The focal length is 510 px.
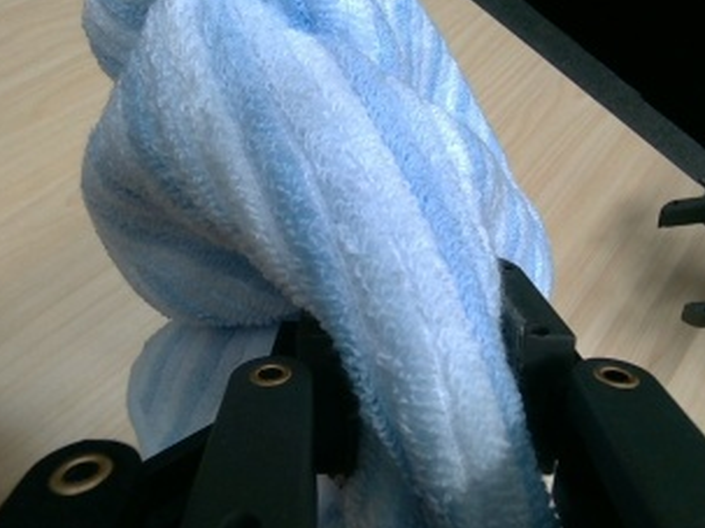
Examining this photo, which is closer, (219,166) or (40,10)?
(219,166)

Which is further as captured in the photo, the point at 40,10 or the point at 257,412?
the point at 40,10

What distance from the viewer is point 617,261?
0.40 m

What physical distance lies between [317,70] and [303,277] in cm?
3.4

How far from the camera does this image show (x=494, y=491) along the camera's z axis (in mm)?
66

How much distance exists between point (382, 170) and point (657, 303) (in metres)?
0.39

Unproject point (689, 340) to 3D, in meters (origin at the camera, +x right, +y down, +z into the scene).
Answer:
(0.259, 0.059, 0.378)

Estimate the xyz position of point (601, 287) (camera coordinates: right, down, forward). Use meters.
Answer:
(0.191, 0.018, 0.381)

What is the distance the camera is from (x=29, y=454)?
0.25 m

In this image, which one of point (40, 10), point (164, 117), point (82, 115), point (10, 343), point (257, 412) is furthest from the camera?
point (40, 10)

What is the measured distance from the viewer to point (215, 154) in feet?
0.27

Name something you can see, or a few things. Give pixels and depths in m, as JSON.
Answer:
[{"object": "blue striped towel", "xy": [340, 252], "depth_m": 0.076}]

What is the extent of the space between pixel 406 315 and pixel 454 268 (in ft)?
0.04

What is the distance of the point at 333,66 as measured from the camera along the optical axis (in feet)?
0.27

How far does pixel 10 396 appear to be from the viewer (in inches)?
10.38

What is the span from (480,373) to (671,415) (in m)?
0.02

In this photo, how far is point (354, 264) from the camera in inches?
2.96

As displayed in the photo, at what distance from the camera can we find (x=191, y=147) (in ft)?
0.28
